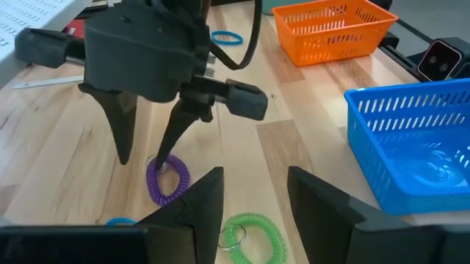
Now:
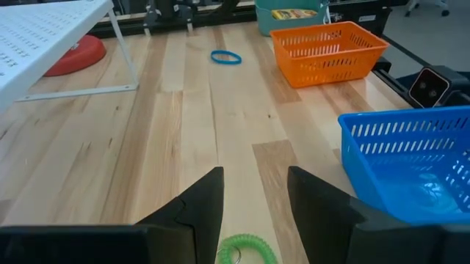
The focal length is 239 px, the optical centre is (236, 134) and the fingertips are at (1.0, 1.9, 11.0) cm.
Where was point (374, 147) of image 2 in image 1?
[382, 124]
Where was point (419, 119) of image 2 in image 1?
[429, 92]
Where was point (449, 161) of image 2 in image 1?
[460, 137]
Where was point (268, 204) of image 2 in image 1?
[272, 183]
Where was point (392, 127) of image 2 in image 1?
[400, 103]
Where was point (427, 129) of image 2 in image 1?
[436, 104]
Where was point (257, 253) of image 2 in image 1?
[263, 231]
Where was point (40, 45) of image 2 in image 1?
[31, 24]
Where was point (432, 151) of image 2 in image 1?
[441, 127]
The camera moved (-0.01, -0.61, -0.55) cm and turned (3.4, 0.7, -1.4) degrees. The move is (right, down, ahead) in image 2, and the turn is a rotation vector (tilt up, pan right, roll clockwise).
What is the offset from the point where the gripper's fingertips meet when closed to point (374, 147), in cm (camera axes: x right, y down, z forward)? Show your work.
Match in image 1: (382, 124)
Lens distortion: small
Without the rotation = (382, 124) rotated by (-3.4, -0.7, 1.4) degrees = (378, 142)
Shift in y = 142 - 147 = -5 px, too small to triangulate
Depth by eye: about 25.2 cm
Right of the camera: about 14.8 cm
Down from the camera: about 1.4 cm
Offset = (right, down, depth) - fingertips = (14.8, 1.4, 25.2) - (1.0, 1.9, 11.0) = (13.8, -0.5, 14.2) cm
Between the fingers? no
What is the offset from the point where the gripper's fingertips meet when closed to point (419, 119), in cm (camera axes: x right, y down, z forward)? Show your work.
Match in image 1: (429, 92)
Lens distortion: small
Without the rotation = (429, 92) rotated by (-3.4, -0.7, 1.4) degrees = (423, 111)
Shift in y = 111 - 119 = -8 px, too small to triangulate
Depth by eye: about 23.4 cm
Right of the camera: about 18.2 cm
Down from the camera: about -1.5 cm
Offset = (right, down, depth) - fingertips = (18.2, -1.5, 23.4) - (1.0, 1.9, 11.0) = (17.2, -3.4, 12.4) cm
Between the fingers? no
